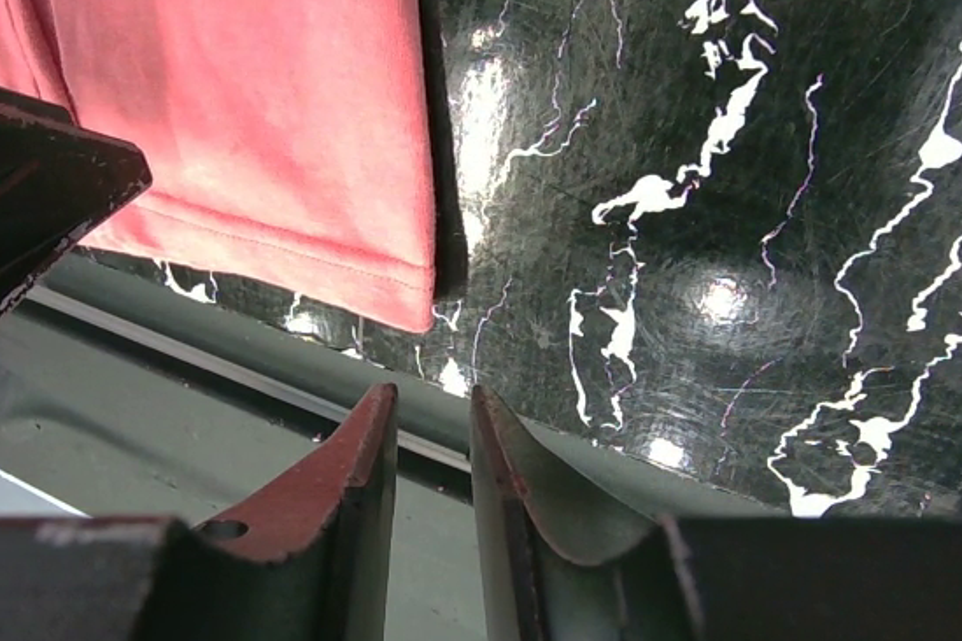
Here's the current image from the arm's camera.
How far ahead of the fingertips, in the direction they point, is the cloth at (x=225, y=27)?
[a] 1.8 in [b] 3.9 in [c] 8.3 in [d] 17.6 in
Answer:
b
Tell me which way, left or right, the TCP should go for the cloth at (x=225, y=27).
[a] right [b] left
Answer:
b
